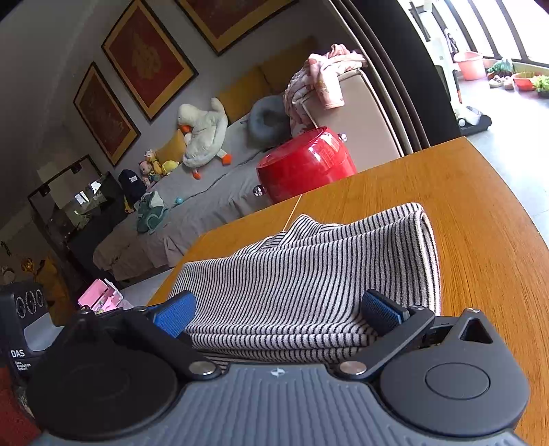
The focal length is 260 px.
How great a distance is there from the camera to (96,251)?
6.787ft

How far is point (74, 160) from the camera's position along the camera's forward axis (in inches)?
98.43

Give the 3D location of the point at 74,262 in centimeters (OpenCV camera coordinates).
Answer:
(-217.0, 31.4, 209.8)

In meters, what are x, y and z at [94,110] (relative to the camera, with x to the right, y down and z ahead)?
(-2.039, -1.373, 2.070)

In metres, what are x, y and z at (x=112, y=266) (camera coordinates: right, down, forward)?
(-1.537, 0.305, 2.015)

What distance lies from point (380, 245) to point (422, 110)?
4.117 feet

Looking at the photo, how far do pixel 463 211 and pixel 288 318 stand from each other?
16.9 centimetres

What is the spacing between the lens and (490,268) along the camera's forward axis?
0.404 ft

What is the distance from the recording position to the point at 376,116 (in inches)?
29.15

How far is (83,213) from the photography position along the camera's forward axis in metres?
2.417

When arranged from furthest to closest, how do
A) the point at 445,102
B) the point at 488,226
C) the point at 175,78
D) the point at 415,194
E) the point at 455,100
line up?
the point at 175,78 > the point at 455,100 > the point at 445,102 > the point at 415,194 > the point at 488,226

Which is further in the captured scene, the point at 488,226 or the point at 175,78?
the point at 175,78

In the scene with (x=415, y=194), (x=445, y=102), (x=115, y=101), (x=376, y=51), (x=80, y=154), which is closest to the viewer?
(x=415, y=194)

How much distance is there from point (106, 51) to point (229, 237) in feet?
8.788

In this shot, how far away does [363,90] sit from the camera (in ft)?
2.318

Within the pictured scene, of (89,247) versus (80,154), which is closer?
(89,247)

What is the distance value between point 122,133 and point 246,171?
5.986 feet

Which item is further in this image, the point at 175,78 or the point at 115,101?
the point at 115,101

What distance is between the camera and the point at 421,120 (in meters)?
1.054

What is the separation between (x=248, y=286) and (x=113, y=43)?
108.34 inches

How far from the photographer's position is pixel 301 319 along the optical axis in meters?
0.162

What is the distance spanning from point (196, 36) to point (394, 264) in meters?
2.078

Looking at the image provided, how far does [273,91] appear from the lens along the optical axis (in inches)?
58.80
